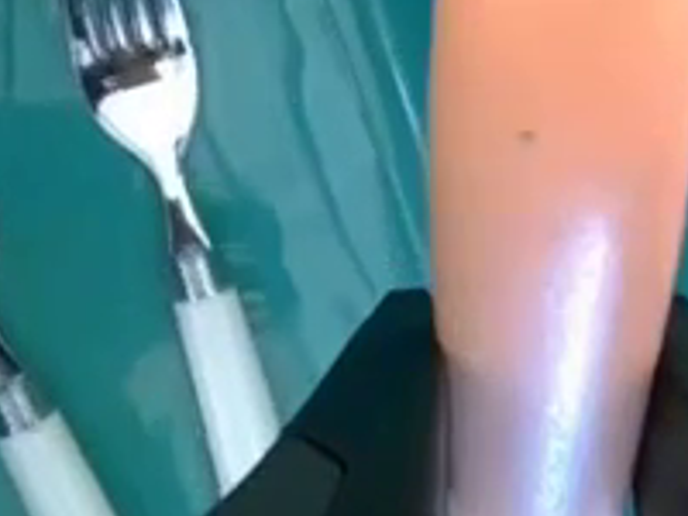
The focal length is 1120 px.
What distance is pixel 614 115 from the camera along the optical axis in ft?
0.258

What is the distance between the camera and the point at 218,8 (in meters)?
0.237

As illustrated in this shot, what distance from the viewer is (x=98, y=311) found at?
23.8 centimetres

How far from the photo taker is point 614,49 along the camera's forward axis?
7.7 cm

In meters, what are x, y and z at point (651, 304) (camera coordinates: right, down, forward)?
(0.024, 0.004, 0.087)

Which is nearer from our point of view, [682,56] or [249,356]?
[682,56]

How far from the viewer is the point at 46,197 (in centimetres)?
23.3

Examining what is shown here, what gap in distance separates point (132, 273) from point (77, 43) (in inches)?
1.92

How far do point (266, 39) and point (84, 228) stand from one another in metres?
0.055

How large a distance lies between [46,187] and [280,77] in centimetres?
5.4

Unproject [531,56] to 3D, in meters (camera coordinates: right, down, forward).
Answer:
(0.013, -0.014, 0.078)

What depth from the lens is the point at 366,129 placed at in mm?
247

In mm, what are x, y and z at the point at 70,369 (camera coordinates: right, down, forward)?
(-56, 22, 237)

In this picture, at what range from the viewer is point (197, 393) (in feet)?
0.798

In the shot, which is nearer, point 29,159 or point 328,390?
point 328,390

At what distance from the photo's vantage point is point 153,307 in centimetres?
24.0

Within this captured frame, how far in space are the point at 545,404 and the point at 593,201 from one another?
0.058 ft

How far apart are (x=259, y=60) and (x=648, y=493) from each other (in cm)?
16.8

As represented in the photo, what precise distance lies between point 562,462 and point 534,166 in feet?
0.085

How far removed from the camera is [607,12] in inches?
2.99
